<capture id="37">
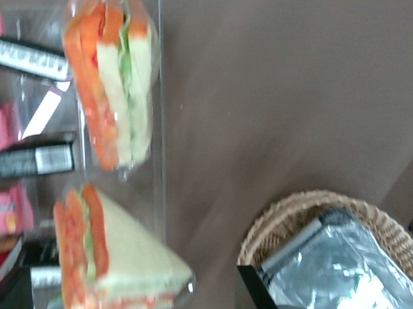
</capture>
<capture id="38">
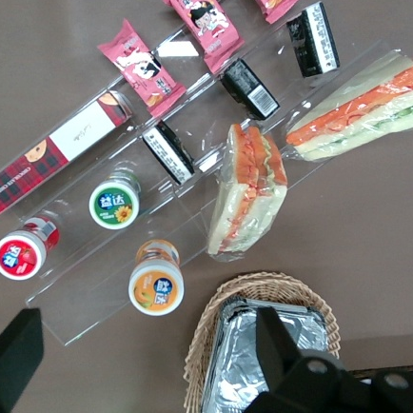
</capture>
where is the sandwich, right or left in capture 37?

left

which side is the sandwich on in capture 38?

right

